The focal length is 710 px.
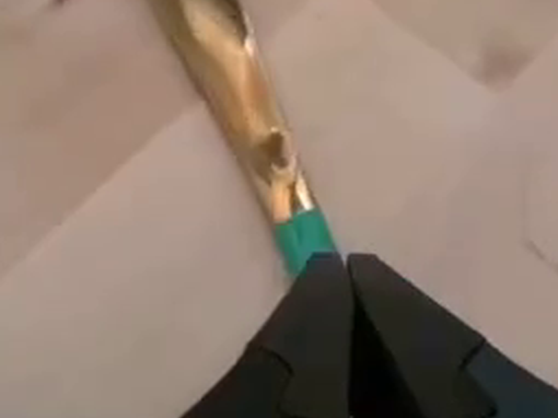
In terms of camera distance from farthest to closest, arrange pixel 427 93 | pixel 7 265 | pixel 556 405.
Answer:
1. pixel 427 93
2. pixel 7 265
3. pixel 556 405

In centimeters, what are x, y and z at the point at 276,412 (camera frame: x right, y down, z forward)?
(0.0, 1.8, 6.2)

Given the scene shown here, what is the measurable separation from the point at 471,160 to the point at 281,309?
3.05 inches

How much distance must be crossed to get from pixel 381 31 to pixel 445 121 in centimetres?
2.5

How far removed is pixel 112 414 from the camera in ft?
0.411

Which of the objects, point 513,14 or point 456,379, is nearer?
point 456,379

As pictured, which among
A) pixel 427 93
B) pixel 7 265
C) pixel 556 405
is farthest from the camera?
pixel 427 93

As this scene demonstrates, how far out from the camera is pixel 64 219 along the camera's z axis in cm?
13.6

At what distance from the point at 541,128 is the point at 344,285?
8.0cm

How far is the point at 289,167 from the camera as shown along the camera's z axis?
14.0 centimetres

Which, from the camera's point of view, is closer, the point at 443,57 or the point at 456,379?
the point at 456,379

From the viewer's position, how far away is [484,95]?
154 mm

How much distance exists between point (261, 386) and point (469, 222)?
0.088 m

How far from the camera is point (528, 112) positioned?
0.503ft

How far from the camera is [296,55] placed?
0.153 metres

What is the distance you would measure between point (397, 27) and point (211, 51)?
0.140 ft

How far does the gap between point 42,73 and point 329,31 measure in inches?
2.44

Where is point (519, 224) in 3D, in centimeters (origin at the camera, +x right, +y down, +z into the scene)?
(4.9, 0.3, 14.4)

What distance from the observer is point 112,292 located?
13.2 centimetres

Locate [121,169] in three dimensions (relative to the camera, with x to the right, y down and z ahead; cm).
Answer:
(-3.1, -0.8, 14.0)

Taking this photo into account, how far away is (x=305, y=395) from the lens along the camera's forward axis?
2.58 inches

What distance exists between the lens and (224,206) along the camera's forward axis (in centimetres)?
13.9
